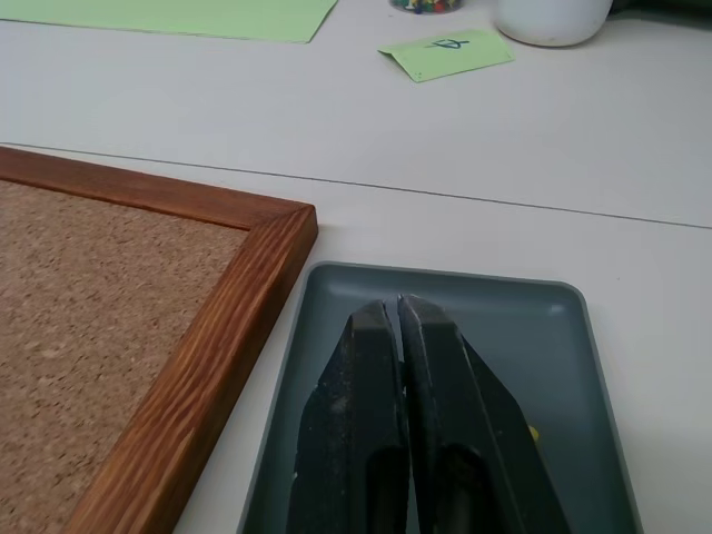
I'd like to know which is nearer the camera: point (463, 364) or point (466, 241).
point (463, 364)
Give a pixel on a grey tray, and its distance along the optical axis in cm.
(555, 334), 14.1 cm
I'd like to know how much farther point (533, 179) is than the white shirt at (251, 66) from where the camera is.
The camera can't see the white shirt from here.
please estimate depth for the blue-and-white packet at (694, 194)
I don't see any blue-and-white packet in this image.
